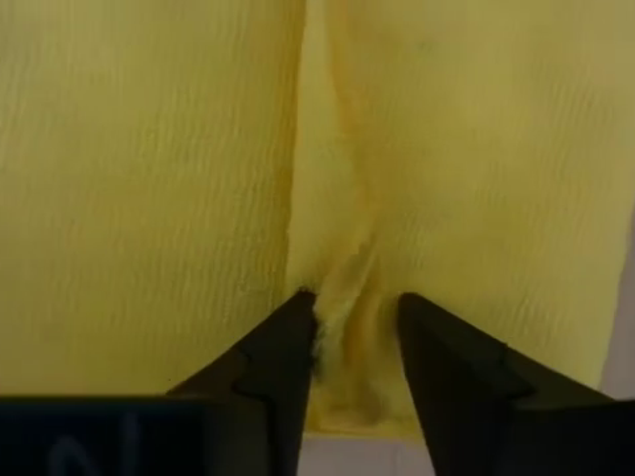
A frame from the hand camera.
In this image, the depth of the spot at pixel (459, 393) is roughly 0.071 m.
Of the spot at pixel (595, 200) and the spot at pixel (74, 72), the one nearer the lens is the spot at pixel (74, 72).
The distance from the camera to the spot at pixel (132, 316) is 0.102 m.
Between the spot at pixel (573, 341) and the spot at pixel (152, 27), the lens is nearest to the spot at pixel (152, 27).
The range from the camera to the spot at pixel (82, 306) is 0.099 m.
The distance of the spot at pixel (595, 200) from the spot at pixel (74, 72) is about 0.148 m.
The direct distance between the spot at pixel (152, 27) and the spot at pixel (82, 306) works out to 0.067 m.
distance from the spot at pixel (459, 393) to the spot at pixel (132, 316) is roughly 0.075 m
